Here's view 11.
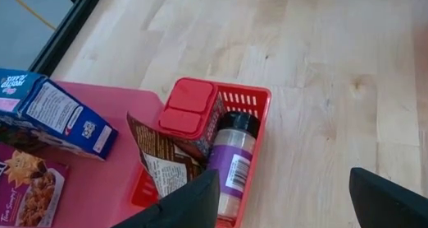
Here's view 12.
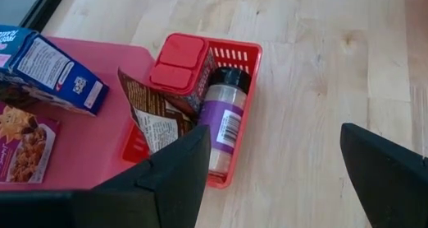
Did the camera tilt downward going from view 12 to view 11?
No
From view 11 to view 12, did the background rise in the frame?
Yes
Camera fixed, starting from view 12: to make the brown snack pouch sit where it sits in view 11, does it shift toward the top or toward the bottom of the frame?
Toward the bottom
